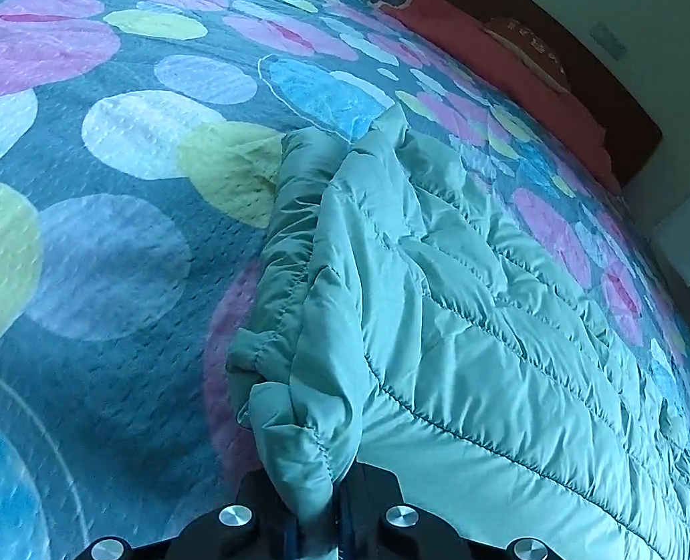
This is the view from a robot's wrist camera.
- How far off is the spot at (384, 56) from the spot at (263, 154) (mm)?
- around 482 millimeters
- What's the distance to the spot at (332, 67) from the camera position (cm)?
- around 43 centimeters
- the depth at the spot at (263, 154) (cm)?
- around 24 centimeters
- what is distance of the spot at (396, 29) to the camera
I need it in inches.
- around 36 inches
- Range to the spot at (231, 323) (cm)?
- around 16 centimeters
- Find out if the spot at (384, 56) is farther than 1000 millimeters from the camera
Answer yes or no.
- no
